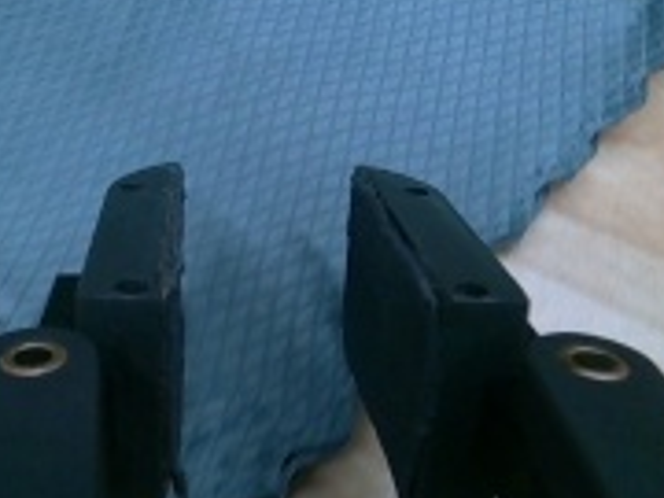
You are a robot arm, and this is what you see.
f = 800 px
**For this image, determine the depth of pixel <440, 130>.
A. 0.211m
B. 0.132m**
B. 0.132m

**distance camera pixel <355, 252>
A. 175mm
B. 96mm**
B. 96mm

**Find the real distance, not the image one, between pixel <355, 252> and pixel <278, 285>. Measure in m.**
0.017m

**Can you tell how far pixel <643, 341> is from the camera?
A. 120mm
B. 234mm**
A. 120mm

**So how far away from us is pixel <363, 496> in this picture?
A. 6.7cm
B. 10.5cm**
B. 10.5cm

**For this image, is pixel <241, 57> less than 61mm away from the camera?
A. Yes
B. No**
B. No

